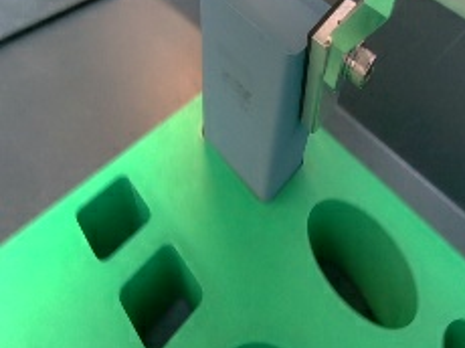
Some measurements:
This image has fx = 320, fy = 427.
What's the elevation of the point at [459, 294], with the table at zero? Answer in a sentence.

Its height is 2.0 inches.

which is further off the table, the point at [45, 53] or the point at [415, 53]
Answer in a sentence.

The point at [415, 53] is higher.

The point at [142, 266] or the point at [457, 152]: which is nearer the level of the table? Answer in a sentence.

The point at [457, 152] is lower.

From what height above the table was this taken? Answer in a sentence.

The camera is at 7.2 inches.

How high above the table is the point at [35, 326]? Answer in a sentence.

Its height is 2.0 inches.

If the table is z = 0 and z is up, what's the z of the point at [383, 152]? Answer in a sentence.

Its height is 0.0 inches.

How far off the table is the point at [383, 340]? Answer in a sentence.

Its height is 2.0 inches.

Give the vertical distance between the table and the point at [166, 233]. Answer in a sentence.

Its height is 2.0 inches.

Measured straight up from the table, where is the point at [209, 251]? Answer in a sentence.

Its height is 2.0 inches.

